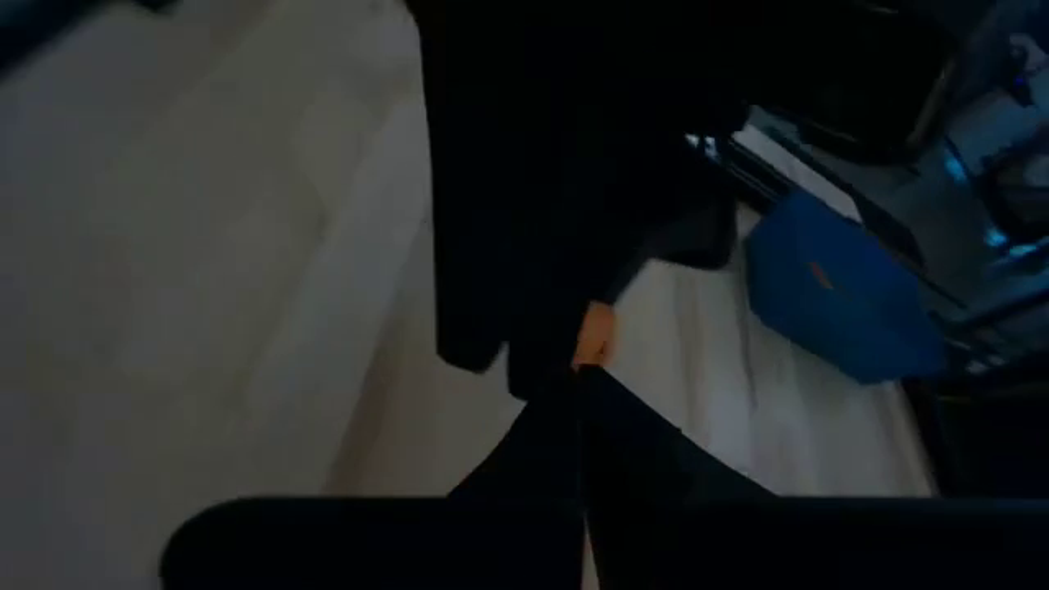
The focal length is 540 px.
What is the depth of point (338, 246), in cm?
28.4
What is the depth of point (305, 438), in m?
0.229
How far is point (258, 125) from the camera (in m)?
0.296
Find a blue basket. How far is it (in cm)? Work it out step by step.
Pixel: (849, 310)
Endpoints: (751, 235), (944, 362)
Size in pixels = √((944 - 751)² + (362 - 235)²) = 231 px
Physical size ≈ 19.9 cm
Depth = focal length × physical size / size in pixels = 540 × 19.9 / 231 = 46.5 cm
